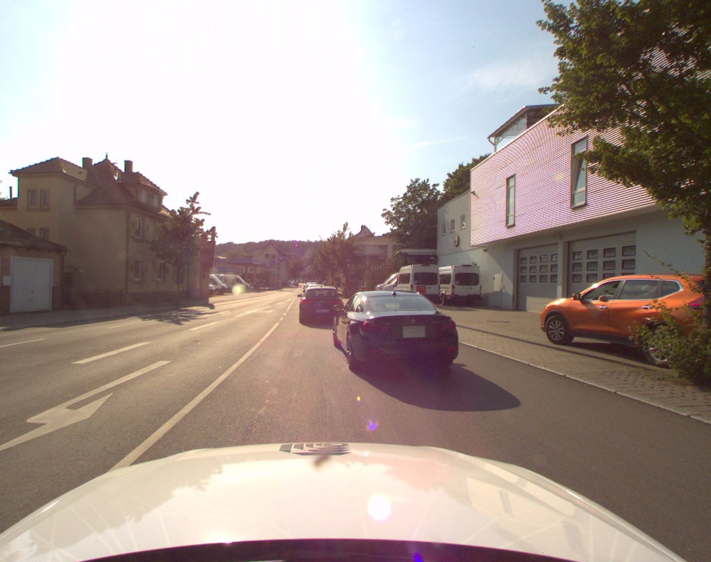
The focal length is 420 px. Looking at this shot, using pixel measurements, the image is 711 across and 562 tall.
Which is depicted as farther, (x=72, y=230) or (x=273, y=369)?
(x=72, y=230)

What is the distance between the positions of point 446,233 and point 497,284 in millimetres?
11293

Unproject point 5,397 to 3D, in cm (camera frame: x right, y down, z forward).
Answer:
(-473, 156, 518)

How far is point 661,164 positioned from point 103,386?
347 inches

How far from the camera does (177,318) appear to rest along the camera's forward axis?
1840cm

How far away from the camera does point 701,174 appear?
6.50 m

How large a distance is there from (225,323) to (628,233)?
1579cm

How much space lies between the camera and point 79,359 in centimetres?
792

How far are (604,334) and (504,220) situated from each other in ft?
53.4

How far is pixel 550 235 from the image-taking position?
72.5 ft

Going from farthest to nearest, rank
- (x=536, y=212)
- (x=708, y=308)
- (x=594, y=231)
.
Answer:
1. (x=536, y=212)
2. (x=594, y=231)
3. (x=708, y=308)

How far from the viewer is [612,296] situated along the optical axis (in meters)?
9.43

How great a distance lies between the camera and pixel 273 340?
1111cm

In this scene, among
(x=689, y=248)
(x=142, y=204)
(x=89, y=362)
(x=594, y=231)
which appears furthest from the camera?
(x=142, y=204)

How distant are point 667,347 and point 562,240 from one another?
15252 mm

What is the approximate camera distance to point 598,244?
19.0 meters

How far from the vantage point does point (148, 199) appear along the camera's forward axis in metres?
30.4

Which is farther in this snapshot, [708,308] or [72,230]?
[72,230]

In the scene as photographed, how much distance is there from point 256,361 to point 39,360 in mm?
4318

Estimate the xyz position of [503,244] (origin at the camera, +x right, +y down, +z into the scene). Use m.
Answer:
(8.86, -2.20, 27.30)

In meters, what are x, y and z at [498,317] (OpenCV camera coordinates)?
(6.11, 1.57, 19.43)

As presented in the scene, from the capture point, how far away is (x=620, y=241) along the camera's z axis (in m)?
17.8

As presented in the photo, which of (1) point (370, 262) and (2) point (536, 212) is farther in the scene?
(1) point (370, 262)
